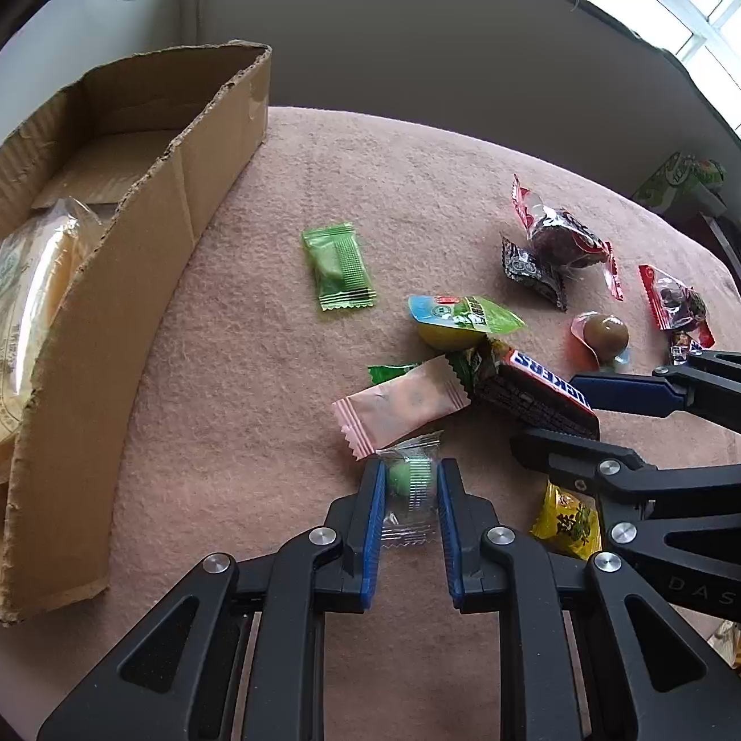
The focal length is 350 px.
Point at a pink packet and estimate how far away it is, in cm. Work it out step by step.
Pixel: (378, 415)
Endpoints: (343, 433), (456, 376)
Apparent span = √((456 − 343)² + (433 − 376)²) = 127 px
Real span ≈ 4.7 cm
Distance from the camera = focal length × real span ÷ apparent span = 350 × 4.7 ÷ 127 = 13.0 cm
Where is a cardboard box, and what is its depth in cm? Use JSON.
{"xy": [156, 134], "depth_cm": 13.8}
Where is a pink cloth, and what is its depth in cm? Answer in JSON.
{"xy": [239, 459], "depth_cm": 11.0}
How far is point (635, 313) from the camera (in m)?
0.204
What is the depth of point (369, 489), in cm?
9.7
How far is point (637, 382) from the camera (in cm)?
12.6
